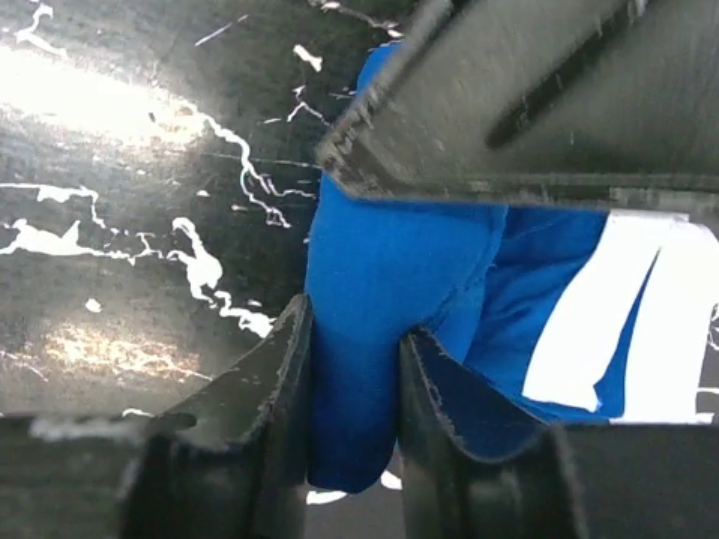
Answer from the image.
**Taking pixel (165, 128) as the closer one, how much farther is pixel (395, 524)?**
Approx. 4.7 centimetres.

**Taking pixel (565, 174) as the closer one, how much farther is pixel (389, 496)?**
Approx. 9.5 centimetres.

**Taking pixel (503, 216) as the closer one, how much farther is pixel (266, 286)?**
Approx. 3.6 centimetres.

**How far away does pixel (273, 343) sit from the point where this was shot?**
Approx. 11.5 centimetres.

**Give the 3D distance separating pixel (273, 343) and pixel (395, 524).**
Approx. 10.9 centimetres.

